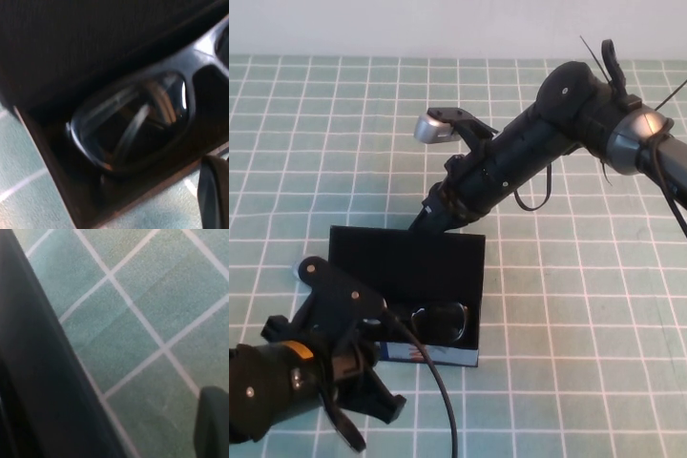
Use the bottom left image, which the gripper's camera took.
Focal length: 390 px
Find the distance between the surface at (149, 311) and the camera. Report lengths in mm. 192 mm
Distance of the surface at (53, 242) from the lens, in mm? 228 mm
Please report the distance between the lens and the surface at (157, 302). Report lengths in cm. 19.1 cm
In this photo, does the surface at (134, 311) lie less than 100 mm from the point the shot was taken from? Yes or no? no
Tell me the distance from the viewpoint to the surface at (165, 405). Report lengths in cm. 18.1 cm
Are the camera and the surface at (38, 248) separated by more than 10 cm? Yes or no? yes
